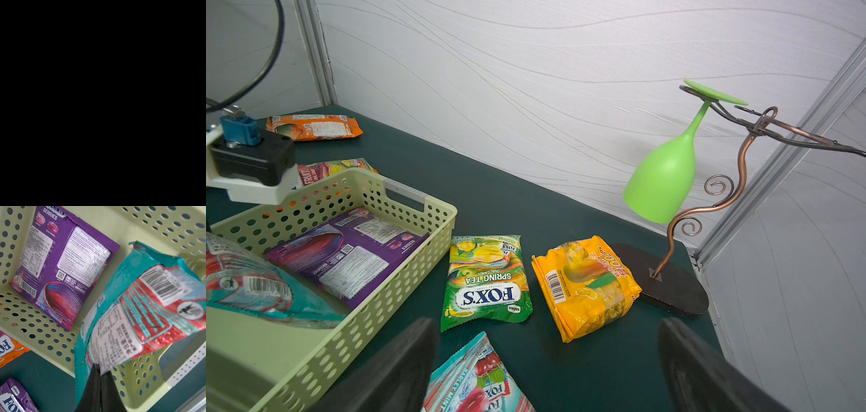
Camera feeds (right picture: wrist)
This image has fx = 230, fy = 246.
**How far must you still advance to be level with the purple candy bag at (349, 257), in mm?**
approx. 207 mm

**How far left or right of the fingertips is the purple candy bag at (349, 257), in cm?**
left: 29.1 cm

